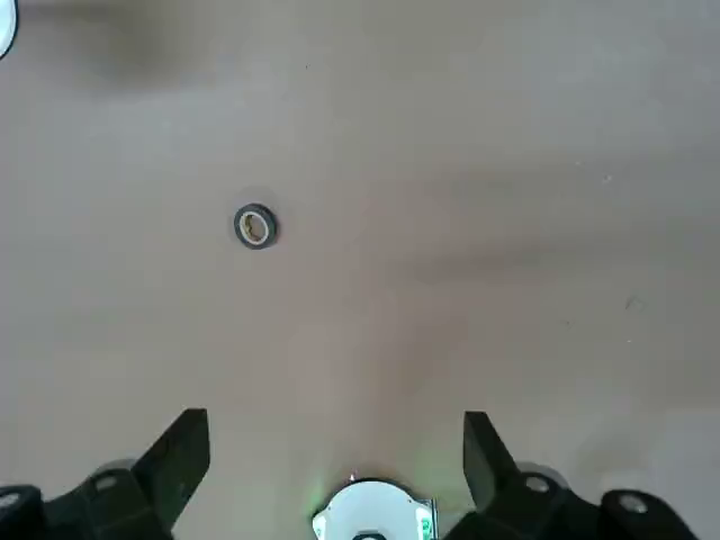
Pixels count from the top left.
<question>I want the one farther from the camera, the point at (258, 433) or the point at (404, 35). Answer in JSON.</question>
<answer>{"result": "point at (258, 433)"}</answer>
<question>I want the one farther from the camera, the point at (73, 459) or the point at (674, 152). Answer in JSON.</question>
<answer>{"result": "point at (73, 459)"}</answer>
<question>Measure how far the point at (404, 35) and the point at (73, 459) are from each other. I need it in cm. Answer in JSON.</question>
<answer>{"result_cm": 75.7}</answer>
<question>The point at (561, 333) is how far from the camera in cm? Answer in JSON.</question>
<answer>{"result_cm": 59.6}</answer>
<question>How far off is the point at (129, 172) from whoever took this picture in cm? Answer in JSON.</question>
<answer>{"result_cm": 53.2}</answer>
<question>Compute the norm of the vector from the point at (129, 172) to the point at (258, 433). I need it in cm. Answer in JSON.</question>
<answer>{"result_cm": 40.1}</answer>
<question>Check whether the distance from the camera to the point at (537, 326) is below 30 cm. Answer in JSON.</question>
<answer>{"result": false}</answer>
